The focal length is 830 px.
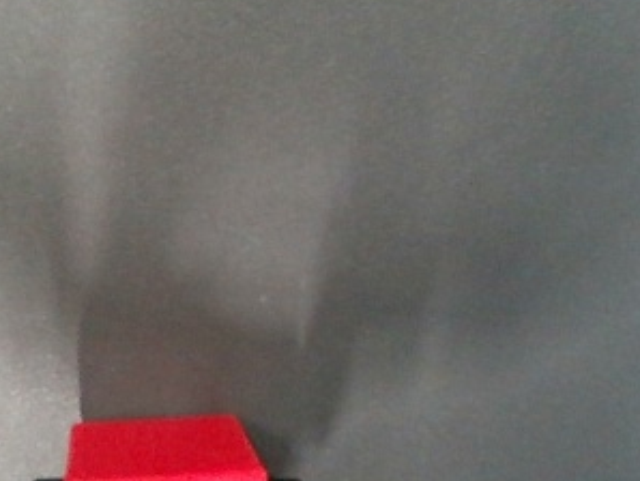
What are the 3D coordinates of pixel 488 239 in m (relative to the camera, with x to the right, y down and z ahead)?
(0.033, 0.000, 0.173)

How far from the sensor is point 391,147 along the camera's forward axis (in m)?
0.165

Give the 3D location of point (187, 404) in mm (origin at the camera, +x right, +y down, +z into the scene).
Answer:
(-28, 34, 172)

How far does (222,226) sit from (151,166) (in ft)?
0.060

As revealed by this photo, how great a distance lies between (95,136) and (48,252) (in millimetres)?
25

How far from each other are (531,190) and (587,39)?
1.18 inches

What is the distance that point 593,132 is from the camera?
171 millimetres

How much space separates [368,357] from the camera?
6.92 inches

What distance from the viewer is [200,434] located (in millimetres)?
160

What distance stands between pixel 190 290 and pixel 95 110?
0.132ft

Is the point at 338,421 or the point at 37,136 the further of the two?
the point at 338,421

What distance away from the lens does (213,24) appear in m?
0.154

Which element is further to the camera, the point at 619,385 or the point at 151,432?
the point at 619,385

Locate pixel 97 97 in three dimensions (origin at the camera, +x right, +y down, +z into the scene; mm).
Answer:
(-42, -27, 153)

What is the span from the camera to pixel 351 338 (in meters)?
0.174

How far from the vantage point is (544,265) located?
17.6 centimetres

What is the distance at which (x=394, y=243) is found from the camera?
0.559 feet

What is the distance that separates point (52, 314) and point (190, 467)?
4.6 centimetres

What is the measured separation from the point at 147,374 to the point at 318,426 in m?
0.038

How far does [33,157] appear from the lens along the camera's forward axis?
15.4 centimetres

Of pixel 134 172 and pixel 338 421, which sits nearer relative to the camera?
pixel 134 172
